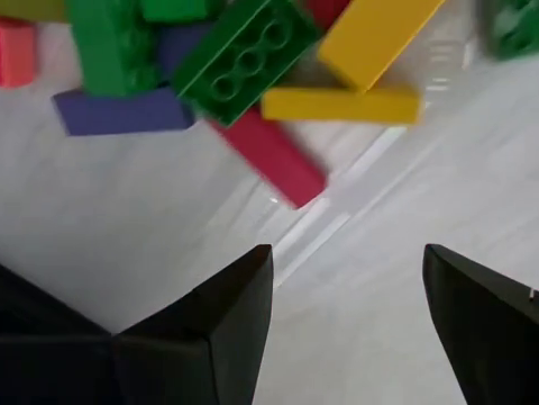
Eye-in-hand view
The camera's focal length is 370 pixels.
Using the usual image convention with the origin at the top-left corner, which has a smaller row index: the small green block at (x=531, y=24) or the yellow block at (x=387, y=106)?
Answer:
The small green block.
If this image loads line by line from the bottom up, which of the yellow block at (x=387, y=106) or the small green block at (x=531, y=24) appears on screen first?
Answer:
The yellow block.
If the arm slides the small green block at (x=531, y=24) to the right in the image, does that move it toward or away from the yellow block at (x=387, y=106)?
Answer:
Away from.
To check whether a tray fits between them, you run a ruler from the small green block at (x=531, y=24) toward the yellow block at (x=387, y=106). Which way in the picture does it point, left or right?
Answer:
Left.
